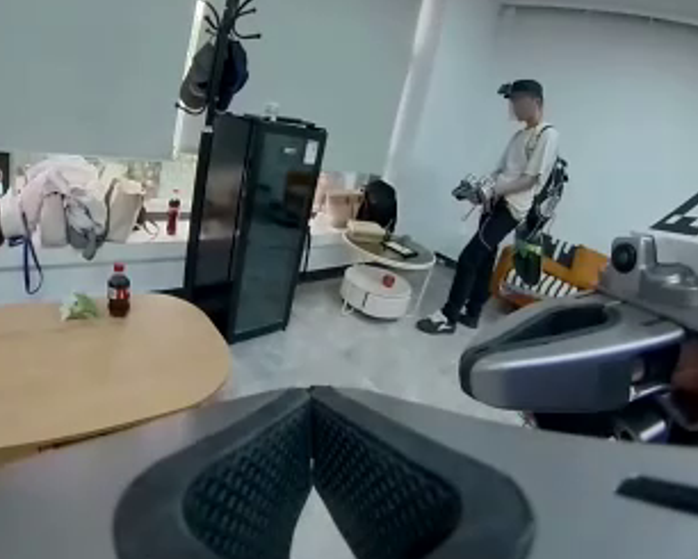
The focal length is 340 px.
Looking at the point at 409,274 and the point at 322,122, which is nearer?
the point at 322,122

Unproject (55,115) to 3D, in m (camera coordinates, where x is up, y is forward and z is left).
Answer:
(0.667, 1.051, 1.258)

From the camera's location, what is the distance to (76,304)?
78.7 centimetres

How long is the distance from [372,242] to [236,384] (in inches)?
45.51

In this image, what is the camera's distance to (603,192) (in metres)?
2.54

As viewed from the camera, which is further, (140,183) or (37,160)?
(140,183)

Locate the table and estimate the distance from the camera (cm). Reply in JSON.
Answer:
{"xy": [23, 368], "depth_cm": 58.2}

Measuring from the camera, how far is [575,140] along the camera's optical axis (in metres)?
2.58

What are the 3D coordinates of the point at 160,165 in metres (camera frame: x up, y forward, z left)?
(0.574, 1.556, 0.978)

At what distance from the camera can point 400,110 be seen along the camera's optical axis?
2.52 meters

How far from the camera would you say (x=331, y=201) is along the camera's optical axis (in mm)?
2342

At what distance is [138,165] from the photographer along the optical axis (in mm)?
1490

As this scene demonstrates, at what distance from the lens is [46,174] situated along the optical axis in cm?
107.9

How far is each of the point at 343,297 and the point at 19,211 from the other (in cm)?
182.6

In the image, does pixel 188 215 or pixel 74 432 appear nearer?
pixel 74 432

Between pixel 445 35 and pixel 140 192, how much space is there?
8.059 ft

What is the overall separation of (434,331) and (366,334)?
487mm

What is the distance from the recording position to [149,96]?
1.30 m
